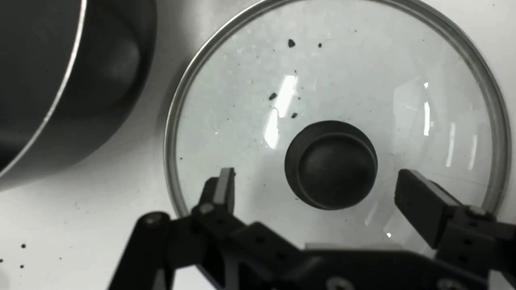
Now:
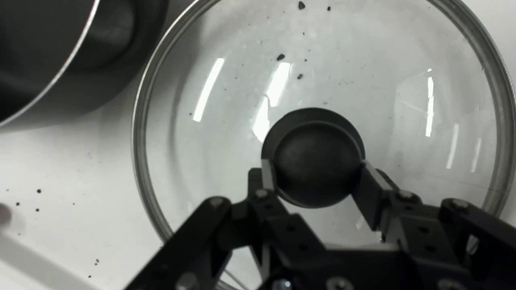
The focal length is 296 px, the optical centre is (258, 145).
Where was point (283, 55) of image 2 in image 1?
[275, 94]
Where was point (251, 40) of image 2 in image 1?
[242, 80]
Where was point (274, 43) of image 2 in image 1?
[266, 82]
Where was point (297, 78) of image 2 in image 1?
[291, 116]
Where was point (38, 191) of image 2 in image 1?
[23, 246]
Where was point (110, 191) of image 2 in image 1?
[100, 242]
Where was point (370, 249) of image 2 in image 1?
on the gripper
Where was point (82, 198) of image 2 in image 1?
[70, 251]
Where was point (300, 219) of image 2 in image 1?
on the gripper
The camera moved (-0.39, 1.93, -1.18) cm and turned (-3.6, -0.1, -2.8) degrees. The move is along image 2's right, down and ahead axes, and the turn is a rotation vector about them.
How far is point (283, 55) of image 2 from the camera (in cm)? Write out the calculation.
Match in image 1: (275, 94)
Lens distortion: small
Without the rotation = (275, 94) rotated by (3.6, 0.1, 2.8) degrees = (279, 76)
Parallax in y = 76 - 55 = 21 px
Pixels from centre = 76 - 145 = -69 px
Depth = (focal length × move down - pixels from centre × move ahead) / parallax = (296 × 1.93 - (-69) × (-1.18)) / 21 = (571.28 - 81.42) / 21 = 489.86 / 21 = 23.3 cm
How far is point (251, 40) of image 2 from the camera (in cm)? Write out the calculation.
Match in image 1: (242, 80)
Lens distortion: small
Without the rotation = (242, 80) rotated by (3.6, 0.1, 2.8) degrees = (246, 60)
Parallax in y = 60 - 40 = 20 px
Pixels from centre = 60 - 145 = -85 px
Depth = (focal length × move down - pixels from centre × move ahead) / parallax = (296 × 1.93 - (-85) × (-1.18)) / 20 = (571.28 - 100.3) / 20 = 470.98 / 20 = 23.5 cm
